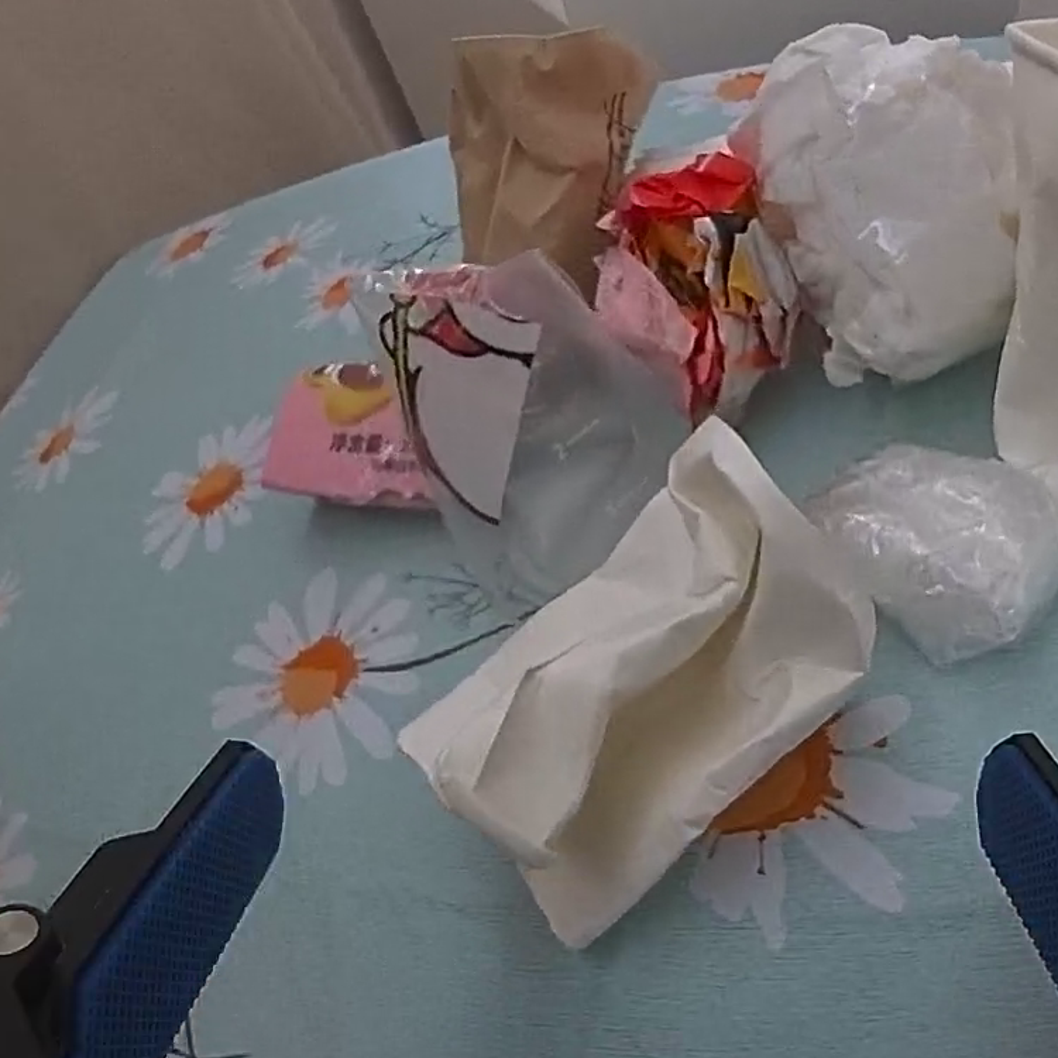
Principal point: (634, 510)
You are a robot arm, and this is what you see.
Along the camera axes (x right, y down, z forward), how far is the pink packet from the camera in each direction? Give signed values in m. (-0.069, -0.015, 0.212)
